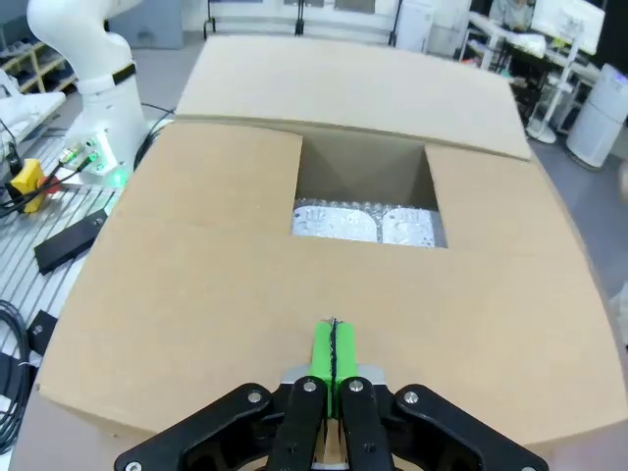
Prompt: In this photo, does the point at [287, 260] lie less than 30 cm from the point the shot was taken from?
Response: Yes.

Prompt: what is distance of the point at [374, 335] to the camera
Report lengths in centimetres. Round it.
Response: 16 cm.

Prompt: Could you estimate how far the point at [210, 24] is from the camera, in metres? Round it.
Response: 3.32 m.

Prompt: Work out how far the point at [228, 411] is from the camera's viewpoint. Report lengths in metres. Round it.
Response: 0.09 m.

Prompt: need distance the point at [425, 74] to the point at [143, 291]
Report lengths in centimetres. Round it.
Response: 32 cm.

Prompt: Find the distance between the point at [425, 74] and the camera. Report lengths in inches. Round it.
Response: 13 in.

